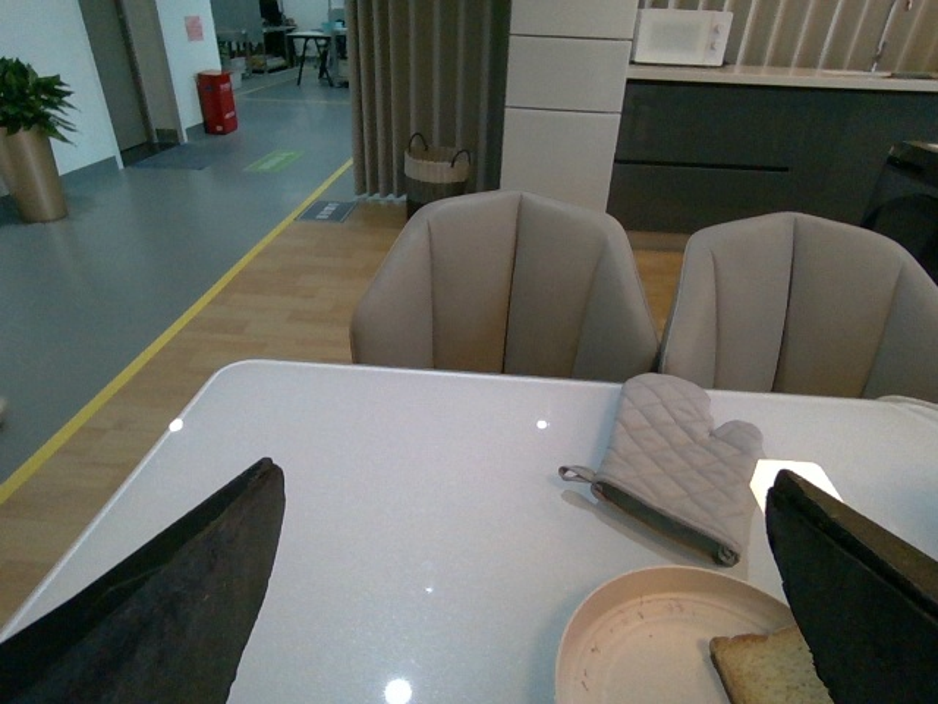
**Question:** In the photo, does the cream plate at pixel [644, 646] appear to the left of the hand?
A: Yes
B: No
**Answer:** B

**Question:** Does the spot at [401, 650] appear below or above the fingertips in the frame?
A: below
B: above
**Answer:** A

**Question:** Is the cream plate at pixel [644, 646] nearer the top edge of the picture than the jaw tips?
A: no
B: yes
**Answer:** A

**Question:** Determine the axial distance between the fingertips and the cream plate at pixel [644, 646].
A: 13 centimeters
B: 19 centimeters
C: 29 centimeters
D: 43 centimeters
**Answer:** B

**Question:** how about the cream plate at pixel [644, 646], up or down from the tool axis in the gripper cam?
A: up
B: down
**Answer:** B

